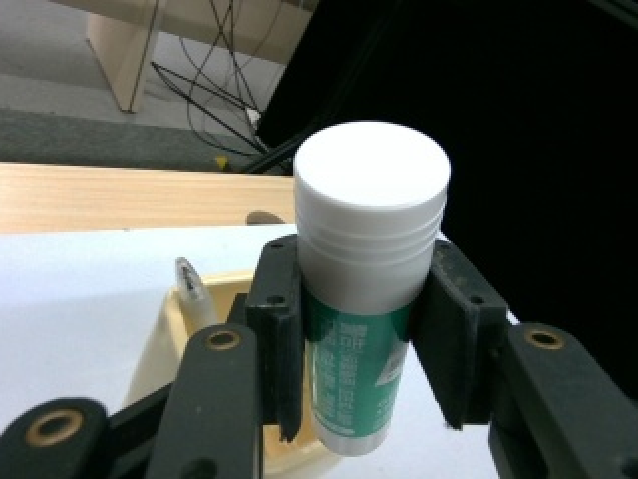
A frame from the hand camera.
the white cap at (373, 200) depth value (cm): 7.1
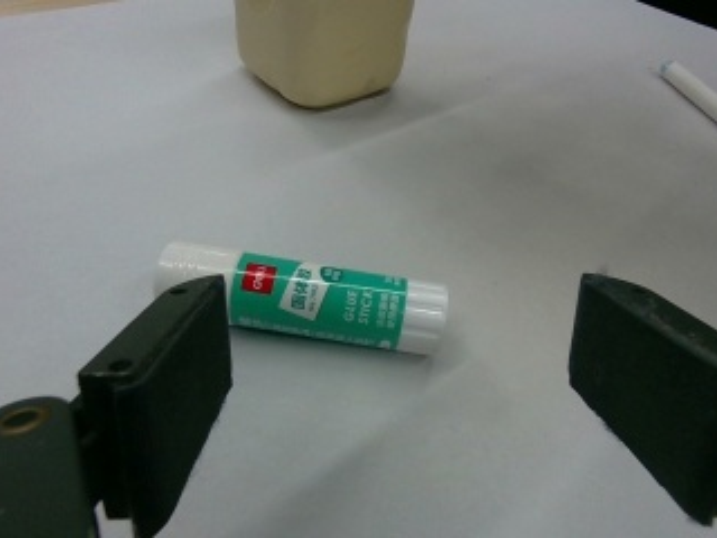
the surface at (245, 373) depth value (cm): 16.2
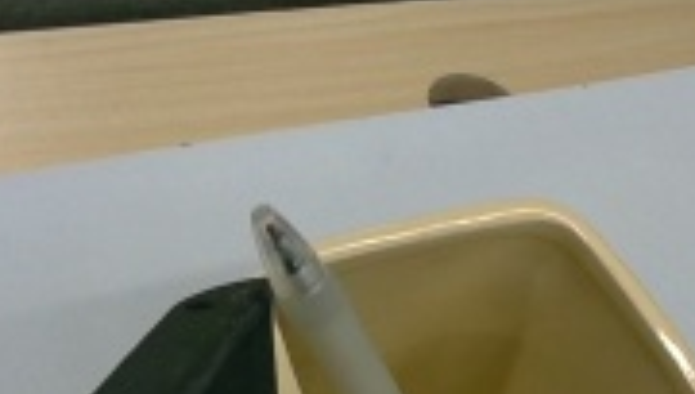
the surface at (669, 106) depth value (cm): 41.9
